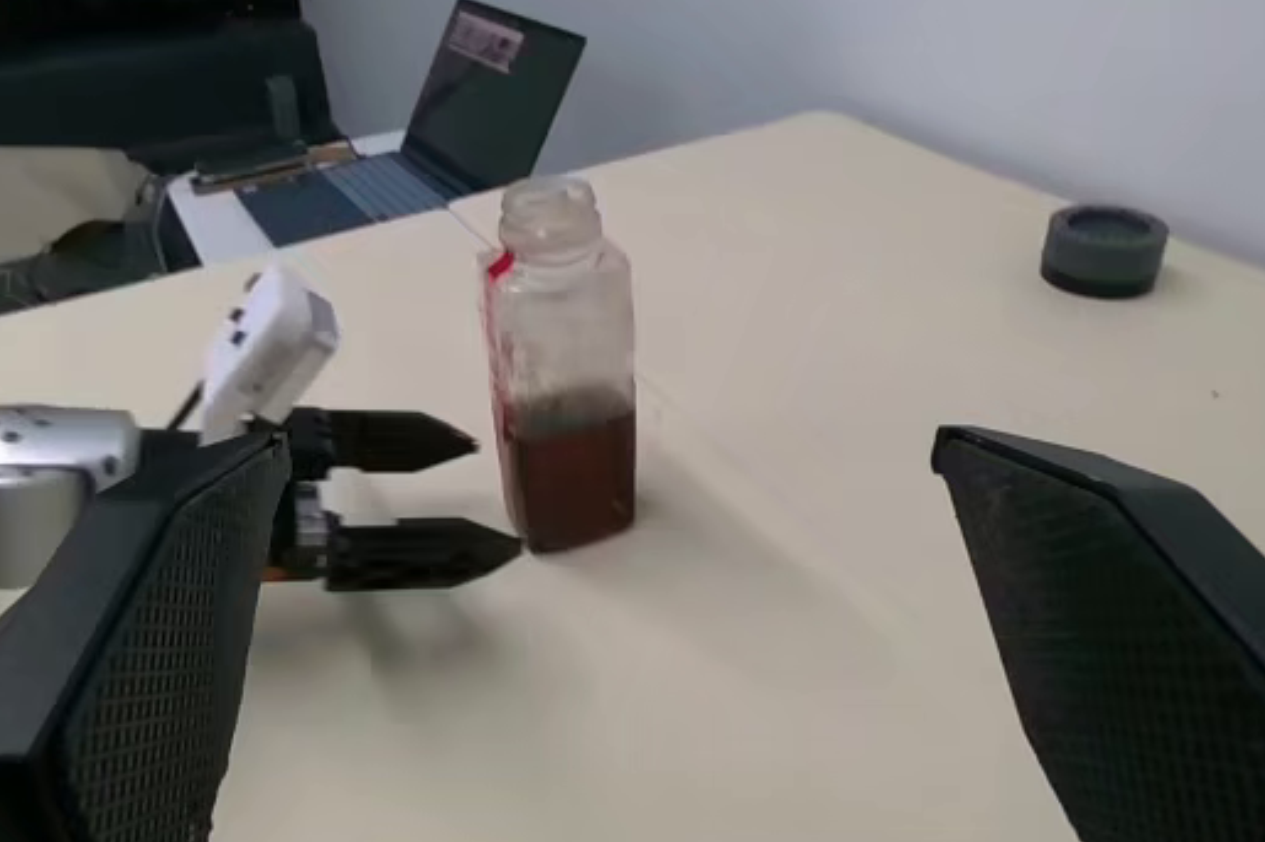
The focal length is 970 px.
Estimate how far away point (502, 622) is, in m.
0.382
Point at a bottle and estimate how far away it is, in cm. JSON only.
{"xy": [558, 283], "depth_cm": 35.8}
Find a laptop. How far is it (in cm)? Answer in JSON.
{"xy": [497, 82], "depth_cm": 111.9}
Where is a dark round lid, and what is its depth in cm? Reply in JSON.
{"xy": [1104, 249], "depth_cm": 55.1}
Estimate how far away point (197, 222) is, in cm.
111.4
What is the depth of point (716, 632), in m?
0.371
